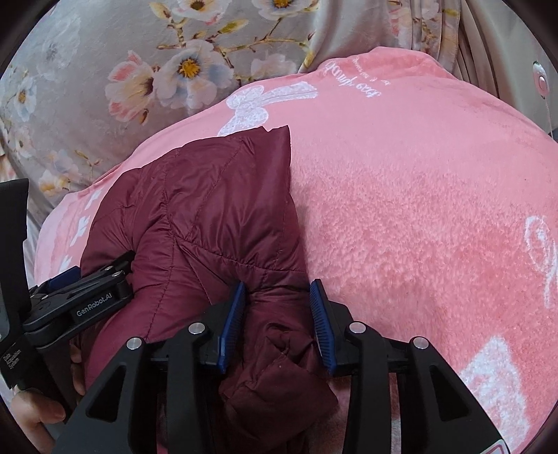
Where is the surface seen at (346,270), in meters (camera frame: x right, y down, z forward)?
(0.039, 0.022, 0.124)

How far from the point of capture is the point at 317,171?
196mm

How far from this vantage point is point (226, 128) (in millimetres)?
375

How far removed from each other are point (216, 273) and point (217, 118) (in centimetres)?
45.1

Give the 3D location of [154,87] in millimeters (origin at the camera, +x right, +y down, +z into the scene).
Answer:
(-342, -399, 410)

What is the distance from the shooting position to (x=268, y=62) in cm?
44.9

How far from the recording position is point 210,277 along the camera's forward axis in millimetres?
117

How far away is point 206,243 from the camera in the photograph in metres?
0.119

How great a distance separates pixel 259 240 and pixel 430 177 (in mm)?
149

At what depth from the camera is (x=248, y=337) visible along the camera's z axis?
99 millimetres

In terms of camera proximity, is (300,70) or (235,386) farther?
(300,70)

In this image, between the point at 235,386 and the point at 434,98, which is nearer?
the point at 235,386

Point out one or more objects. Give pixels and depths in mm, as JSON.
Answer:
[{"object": "pink blanket", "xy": [436, 217], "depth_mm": 121}]

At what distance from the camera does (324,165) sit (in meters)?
0.200

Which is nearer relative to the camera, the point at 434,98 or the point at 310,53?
the point at 434,98

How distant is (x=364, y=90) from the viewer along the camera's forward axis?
308 mm

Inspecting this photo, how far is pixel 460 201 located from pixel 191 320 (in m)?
0.198

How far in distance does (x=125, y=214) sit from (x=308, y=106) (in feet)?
1.032
